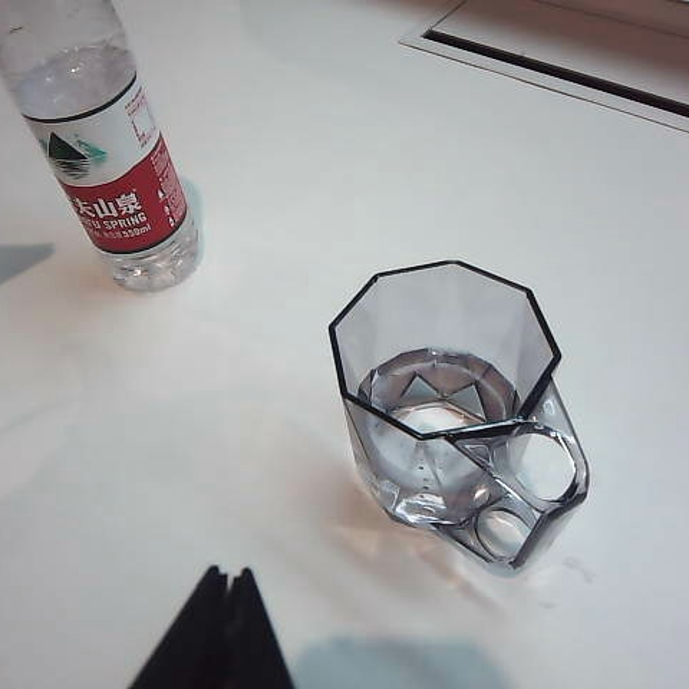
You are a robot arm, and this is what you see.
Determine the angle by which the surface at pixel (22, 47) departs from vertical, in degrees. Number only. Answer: 6
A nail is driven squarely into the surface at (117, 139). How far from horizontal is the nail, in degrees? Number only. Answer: 1
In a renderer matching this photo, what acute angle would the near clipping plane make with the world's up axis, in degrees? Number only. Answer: 53
